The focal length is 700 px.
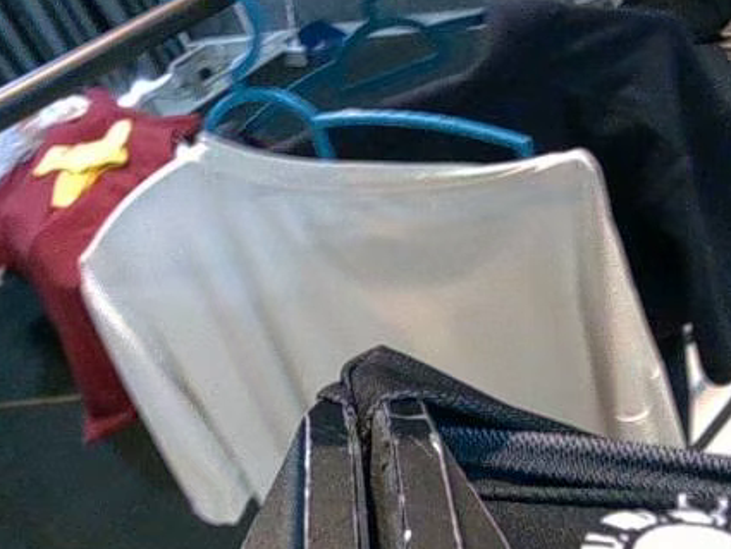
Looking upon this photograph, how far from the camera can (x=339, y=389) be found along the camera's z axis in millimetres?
103

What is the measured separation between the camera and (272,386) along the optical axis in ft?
1.579

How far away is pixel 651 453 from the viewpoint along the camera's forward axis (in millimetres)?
108

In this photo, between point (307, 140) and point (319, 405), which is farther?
point (307, 140)

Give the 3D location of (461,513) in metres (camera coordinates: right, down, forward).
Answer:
(0.010, 0.026, 0.076)

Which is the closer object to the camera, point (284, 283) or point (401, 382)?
point (401, 382)

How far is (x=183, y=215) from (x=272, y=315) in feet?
0.282

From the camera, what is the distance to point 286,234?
0.416 meters

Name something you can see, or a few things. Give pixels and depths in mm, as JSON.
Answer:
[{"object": "black cloth", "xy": [680, 544], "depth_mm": 111}]

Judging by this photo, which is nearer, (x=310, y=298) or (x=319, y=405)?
(x=319, y=405)

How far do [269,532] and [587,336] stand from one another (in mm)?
313

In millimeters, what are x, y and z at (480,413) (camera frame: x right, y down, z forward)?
(17, 21, 105)

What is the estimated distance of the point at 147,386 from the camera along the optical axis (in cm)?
47.7

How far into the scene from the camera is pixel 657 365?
359 mm

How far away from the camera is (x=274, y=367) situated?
47.2 cm

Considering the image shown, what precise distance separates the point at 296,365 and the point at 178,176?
14.7 cm

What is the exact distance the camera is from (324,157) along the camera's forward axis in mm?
386

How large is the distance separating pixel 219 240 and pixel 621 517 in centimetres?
36.0
